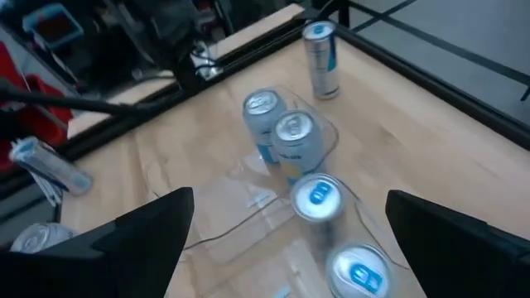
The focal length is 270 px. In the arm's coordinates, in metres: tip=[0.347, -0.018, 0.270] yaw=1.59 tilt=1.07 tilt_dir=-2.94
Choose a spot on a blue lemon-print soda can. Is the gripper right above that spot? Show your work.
Blue lemon-print soda can: pixel (317, 193)
Spot straight below the gripper: (335, 280)
Offset right in the image ≈ -0.005 m
Offset up in the image ≈ 0.079 m
Image right, in the arm's axes = (cos(yaw), sin(yaw)) = (cos(1.59), sin(1.59)) = (-0.019, 1.000)
Image up, in the arm's axes = (-sin(yaw), cos(yaw)) = (-1.000, -0.019)
Move = offset right * image right + offset up * image up = -0.005 * (-0.019, 1.000) + 0.079 * (-1.000, -0.019) = (-0.079, -0.007) m
Target = tip + move = (0.347, -0.018) + (-0.079, -0.007) = (0.268, -0.025) m
Distance to move = sqrt((-0.079)^2 + (-0.007)^2) = 0.079 m
Lined up (within 0.02 m)? 0.079 >= 0.02, so no
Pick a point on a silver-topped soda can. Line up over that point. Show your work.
Silver-topped soda can: pixel (358, 269)
Spot straight below the gripper: (335, 280)
Offset right in the image ≈ 0.019 m
Offset up in the image ≈ 0.007 m
Image right, in the arm's axes = (cos(yaw), sin(yaw)) = (cos(1.59), sin(1.59)) = (-0.019, 1.000)
Image up, in the arm's axes = (-sin(yaw), cos(yaw)) = (-1.000, -0.019)
Move = offset right * image right + offset up * image up = 0.019 * (-0.019, 1.000) + 0.007 * (-1.000, -0.019) = (-0.007, 0.019) m
Target = tip + move = (0.347, -0.018) + (-0.007, 0.019) = (0.340, 0.001) m
Distance to move = sqrt((-0.007)^2 + 0.019^2) = 0.02025 m
Lined up before moving (within 0.02 m)? 0.02025 >= 0.02, so no
